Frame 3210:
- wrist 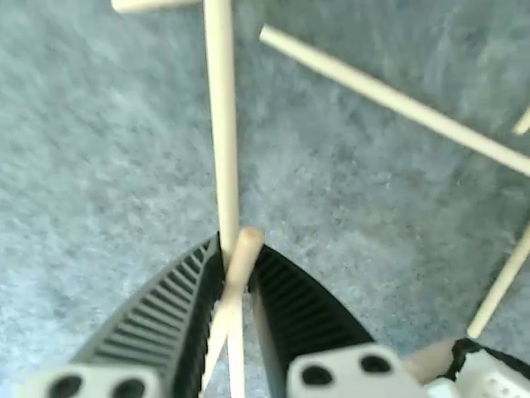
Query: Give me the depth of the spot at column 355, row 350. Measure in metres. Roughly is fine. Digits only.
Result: 0.08
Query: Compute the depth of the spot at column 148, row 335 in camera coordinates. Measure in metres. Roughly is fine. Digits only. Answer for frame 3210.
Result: 0.09
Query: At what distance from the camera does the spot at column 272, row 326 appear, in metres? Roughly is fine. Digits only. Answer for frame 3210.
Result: 0.09
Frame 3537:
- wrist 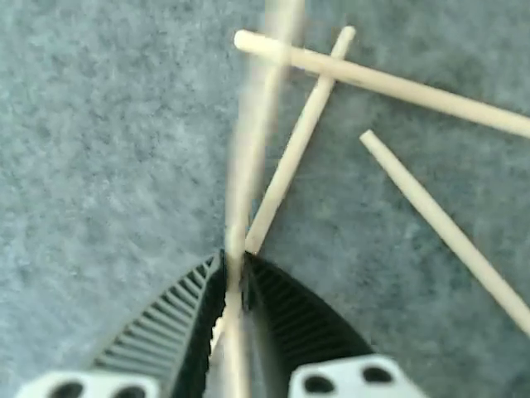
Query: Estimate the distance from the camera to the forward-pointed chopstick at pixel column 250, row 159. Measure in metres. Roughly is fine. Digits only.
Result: 0.16
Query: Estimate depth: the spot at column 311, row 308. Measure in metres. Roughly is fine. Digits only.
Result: 0.10
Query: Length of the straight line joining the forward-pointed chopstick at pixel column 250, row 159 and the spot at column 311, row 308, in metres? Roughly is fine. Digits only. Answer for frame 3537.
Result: 0.07
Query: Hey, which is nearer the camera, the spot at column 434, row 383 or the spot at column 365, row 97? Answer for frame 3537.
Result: spot at column 365, row 97
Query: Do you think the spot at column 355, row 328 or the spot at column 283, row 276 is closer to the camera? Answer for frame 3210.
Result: spot at column 355, row 328
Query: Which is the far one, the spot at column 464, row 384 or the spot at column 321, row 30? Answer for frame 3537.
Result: spot at column 464, row 384
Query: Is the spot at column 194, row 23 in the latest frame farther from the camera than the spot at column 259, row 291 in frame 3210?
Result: Yes.
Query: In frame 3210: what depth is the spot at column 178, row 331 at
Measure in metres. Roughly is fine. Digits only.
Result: 0.09
